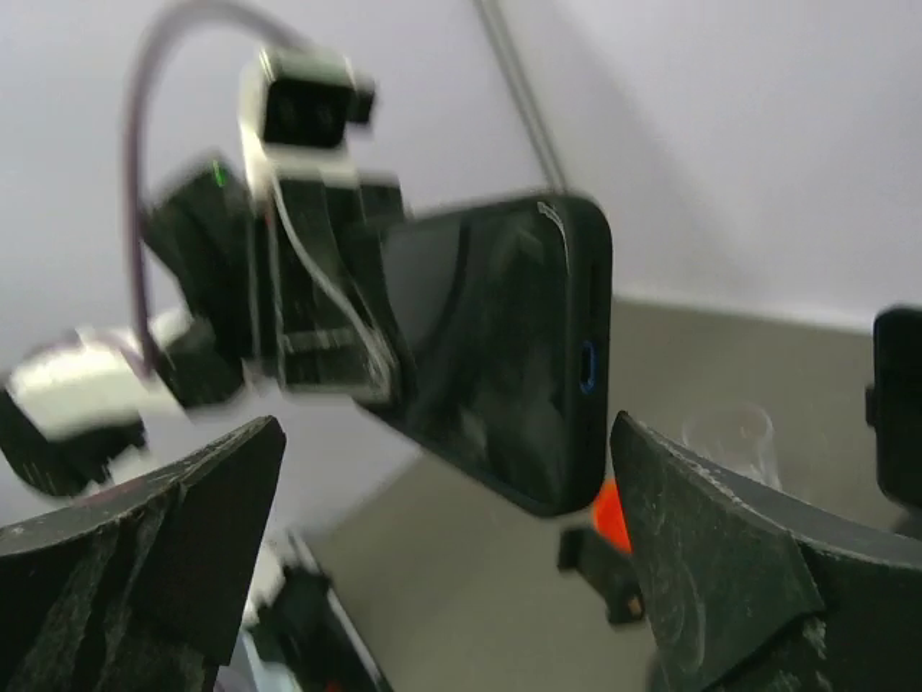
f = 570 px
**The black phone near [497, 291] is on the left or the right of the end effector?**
right

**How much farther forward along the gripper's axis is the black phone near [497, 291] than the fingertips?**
1.6 cm

